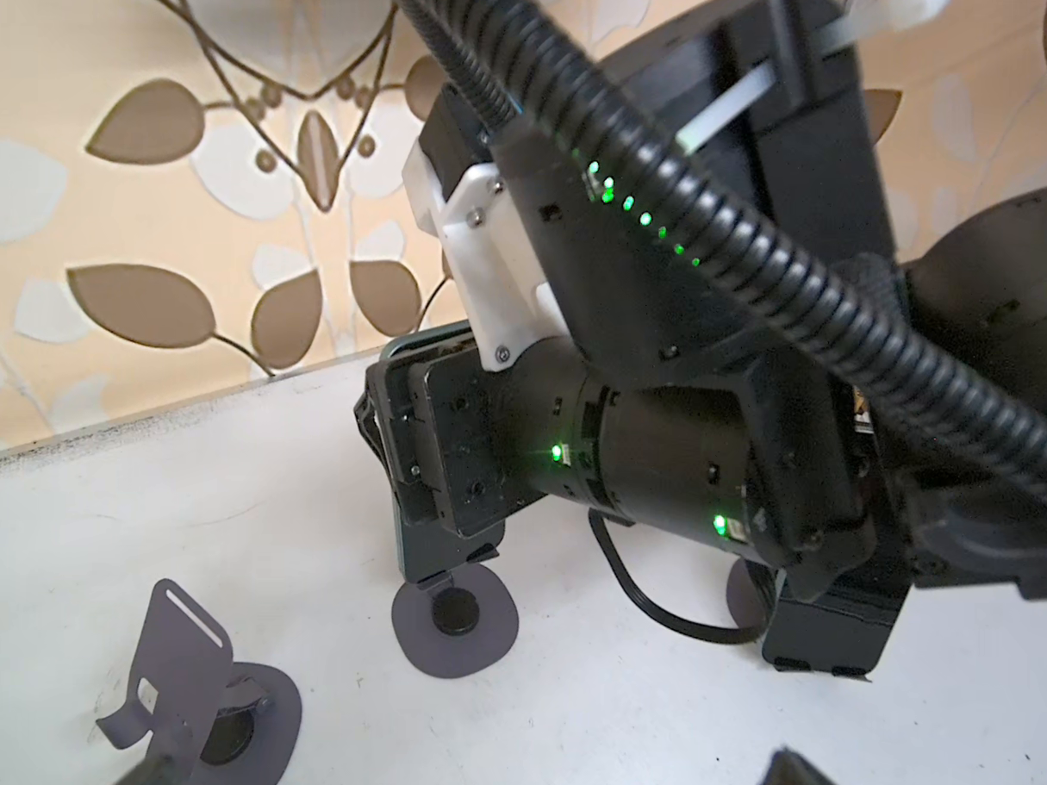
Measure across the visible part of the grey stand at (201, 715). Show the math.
Physical span ≈ 10.2 cm
Opposite edges: (133, 660), (279, 779)
Span in the image = √((279 - 133)² + (779 - 660)²) = 188 px
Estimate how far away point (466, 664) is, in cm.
36.9
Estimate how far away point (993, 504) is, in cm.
10.7
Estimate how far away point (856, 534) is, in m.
0.15
